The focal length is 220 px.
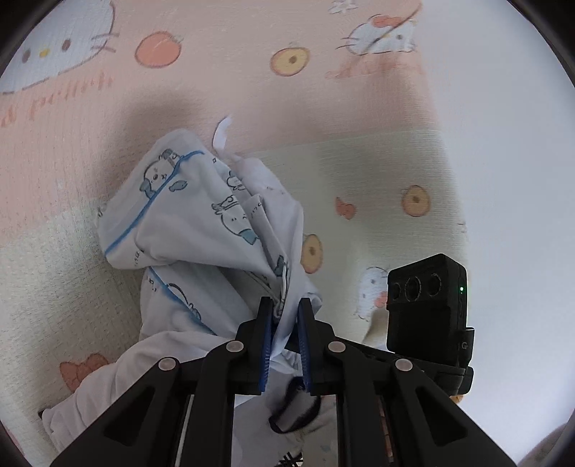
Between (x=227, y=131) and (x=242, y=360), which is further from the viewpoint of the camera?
(x=227, y=131)

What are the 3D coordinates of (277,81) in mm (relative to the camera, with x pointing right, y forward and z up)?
(-9, 255, 230)

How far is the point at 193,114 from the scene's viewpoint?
0.753 ft

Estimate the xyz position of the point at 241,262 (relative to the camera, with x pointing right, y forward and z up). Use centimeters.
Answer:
(-2.2, 11.1, -1.0)

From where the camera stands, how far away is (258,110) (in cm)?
27.9

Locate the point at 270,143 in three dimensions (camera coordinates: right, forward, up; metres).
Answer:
(-0.020, 0.307, 0.146)

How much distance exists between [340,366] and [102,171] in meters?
0.24

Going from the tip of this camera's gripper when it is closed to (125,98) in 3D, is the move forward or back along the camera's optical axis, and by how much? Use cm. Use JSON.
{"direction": "forward", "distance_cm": 3.4}

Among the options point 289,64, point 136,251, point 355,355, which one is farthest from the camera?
point 289,64

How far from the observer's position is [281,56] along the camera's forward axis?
223 mm

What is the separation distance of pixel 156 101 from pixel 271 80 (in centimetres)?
16.0

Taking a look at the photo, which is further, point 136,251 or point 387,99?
point 387,99

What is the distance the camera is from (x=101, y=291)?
147mm

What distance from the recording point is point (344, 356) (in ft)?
0.23

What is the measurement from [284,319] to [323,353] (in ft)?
0.12

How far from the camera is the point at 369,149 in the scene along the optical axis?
0.33 metres

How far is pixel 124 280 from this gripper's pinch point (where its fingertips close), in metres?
0.15

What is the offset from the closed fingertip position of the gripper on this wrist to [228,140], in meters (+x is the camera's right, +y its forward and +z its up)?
(-0.074, 0.139, 0.170)

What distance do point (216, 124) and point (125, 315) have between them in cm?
25.0

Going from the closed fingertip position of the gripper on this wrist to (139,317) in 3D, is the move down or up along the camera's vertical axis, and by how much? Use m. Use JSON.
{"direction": "down", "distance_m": 0.038}

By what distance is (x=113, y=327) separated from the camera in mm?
148

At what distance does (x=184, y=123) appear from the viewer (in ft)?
0.73

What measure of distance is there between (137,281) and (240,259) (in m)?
0.14

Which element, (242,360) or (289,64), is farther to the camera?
(289,64)

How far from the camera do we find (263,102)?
0.28m

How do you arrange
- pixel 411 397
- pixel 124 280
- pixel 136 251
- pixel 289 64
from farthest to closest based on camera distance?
pixel 289 64, pixel 124 280, pixel 136 251, pixel 411 397

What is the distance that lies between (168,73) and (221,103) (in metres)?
0.09
